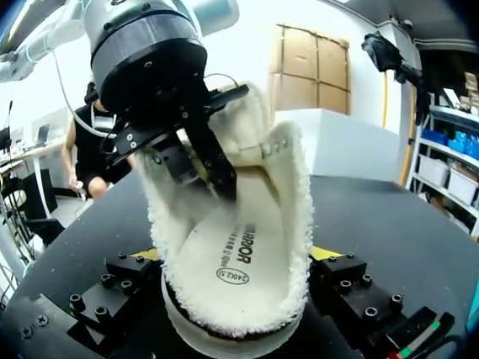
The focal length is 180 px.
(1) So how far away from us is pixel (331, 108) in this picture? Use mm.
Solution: Approximately 1371 mm
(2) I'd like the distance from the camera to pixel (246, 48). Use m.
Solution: Approximately 1.266 m
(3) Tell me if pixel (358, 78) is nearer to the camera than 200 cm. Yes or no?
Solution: Yes
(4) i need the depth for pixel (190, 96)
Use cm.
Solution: Approximately 12.3 cm
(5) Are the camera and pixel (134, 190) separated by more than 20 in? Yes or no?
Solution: No
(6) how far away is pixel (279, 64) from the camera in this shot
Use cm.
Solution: Approximately 122.5 cm
